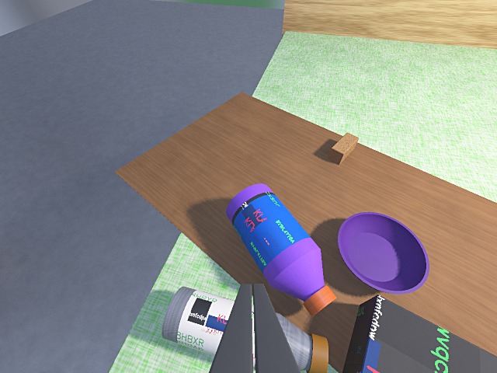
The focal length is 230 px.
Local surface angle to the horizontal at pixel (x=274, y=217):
6°
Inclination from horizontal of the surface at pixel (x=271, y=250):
36°
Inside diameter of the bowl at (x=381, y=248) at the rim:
90 millimetres
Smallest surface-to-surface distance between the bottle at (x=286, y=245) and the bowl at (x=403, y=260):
24 millimetres
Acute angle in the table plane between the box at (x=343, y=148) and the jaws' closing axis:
46°
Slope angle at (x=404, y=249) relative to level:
49°
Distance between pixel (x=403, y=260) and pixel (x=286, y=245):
154 millimetres
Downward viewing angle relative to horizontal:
52°
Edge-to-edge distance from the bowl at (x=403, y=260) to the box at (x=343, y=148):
108 millimetres
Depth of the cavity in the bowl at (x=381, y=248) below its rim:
21 millimetres
